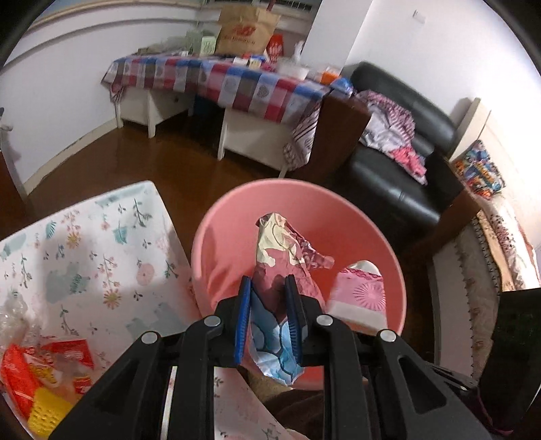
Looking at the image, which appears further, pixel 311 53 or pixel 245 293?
pixel 311 53

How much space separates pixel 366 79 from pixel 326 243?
1.146 metres

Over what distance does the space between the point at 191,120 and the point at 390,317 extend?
1.595 metres

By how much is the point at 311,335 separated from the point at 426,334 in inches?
43.85

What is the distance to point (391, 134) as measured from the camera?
0.852 m

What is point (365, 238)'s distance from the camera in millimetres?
250

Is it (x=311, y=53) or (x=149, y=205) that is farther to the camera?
(x=311, y=53)

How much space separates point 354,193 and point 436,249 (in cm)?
60.9

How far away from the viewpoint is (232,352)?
0.215 feet

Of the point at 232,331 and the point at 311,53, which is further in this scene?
the point at 311,53

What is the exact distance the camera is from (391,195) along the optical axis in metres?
0.751

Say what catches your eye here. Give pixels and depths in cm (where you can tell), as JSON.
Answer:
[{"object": "black sofa", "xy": [389, 183], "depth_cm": 74.6}, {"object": "pink basin", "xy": [216, 237], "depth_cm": 18.7}, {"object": "checkered cloth", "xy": [236, 84], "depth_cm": 70.9}, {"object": "dark wooden floor", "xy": [135, 158], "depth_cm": 93.8}, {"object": "floral-clothed worktop", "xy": [101, 250], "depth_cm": 16.2}, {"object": "brown paper bag", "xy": [246, 30]}]

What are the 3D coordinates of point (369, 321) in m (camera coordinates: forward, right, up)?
(0.125, 0.071, -0.065)

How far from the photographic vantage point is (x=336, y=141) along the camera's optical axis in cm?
72.7

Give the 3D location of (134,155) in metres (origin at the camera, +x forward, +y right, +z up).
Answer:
(0.951, -0.764, 0.425)

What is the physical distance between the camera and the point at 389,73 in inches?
34.64

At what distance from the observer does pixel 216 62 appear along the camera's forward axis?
2.216 feet

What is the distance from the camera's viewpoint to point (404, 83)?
845 millimetres
